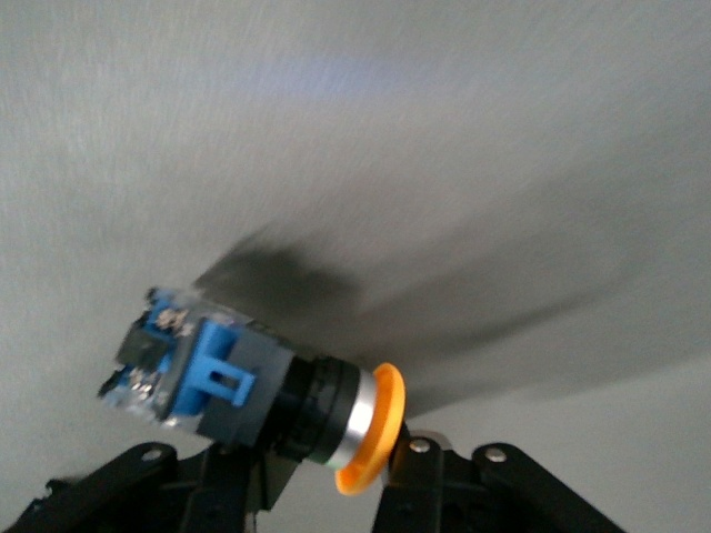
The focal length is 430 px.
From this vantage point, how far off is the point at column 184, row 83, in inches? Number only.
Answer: 4
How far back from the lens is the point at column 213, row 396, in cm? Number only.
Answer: 10
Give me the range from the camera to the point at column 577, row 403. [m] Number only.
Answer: 0.16
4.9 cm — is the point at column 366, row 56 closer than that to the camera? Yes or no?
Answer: no
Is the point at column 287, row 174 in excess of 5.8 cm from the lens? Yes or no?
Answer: yes
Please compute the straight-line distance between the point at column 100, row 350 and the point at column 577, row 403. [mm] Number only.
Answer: 177
